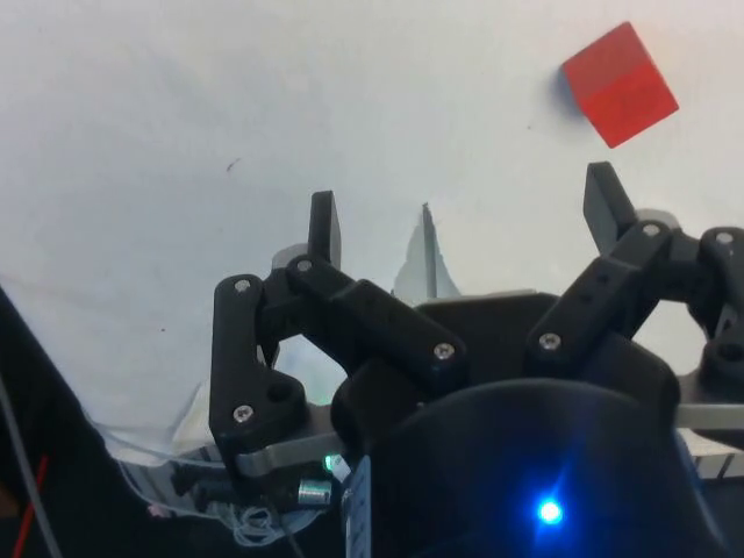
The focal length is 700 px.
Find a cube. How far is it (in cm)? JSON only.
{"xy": [619, 85], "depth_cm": 44.4}
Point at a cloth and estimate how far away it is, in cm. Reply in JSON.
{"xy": [234, 116], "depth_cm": 51.2}
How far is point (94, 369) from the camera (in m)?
0.726
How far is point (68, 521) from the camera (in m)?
1.028
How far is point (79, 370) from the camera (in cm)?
72.7
